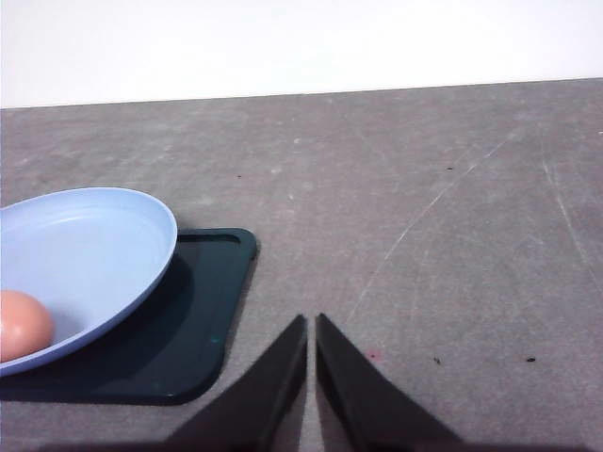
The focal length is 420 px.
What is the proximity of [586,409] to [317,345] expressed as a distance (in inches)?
7.63

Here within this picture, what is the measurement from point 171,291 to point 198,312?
0.033 metres

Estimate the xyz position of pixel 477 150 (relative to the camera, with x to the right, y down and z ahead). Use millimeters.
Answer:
(188, -84, 479)

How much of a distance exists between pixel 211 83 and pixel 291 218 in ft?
1.337

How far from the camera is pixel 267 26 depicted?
64.3 centimetres

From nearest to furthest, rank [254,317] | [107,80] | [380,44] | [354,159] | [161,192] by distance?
1. [254,317]
2. [161,192]
3. [354,159]
4. [380,44]
5. [107,80]

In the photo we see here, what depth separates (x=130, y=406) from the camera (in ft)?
0.790

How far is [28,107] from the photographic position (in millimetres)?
743

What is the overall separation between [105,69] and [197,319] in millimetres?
578

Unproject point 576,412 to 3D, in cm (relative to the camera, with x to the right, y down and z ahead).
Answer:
(13.6, 9.6, 21.8)

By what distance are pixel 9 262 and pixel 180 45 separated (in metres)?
0.448

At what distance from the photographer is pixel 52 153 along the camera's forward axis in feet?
1.836

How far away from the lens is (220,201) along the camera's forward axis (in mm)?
425

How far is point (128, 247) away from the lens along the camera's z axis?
349 mm

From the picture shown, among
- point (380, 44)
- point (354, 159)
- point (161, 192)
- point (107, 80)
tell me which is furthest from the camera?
point (107, 80)

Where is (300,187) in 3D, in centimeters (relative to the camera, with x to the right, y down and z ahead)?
(-1.0, -3.8, 43.6)

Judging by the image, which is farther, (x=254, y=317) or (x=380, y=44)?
(x=380, y=44)

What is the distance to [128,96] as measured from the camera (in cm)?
71.9

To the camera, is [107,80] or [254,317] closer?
[254,317]

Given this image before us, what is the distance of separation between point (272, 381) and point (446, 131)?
502mm

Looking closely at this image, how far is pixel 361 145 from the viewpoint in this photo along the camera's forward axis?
51.5 cm

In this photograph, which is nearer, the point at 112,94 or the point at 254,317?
the point at 254,317

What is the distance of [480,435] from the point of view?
0.696ft
